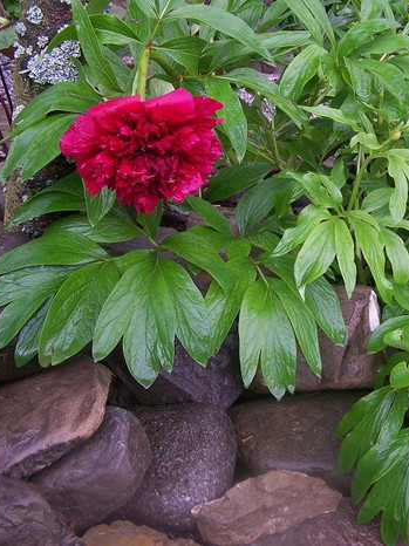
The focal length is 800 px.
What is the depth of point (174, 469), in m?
0.900
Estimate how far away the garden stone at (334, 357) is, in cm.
97.0
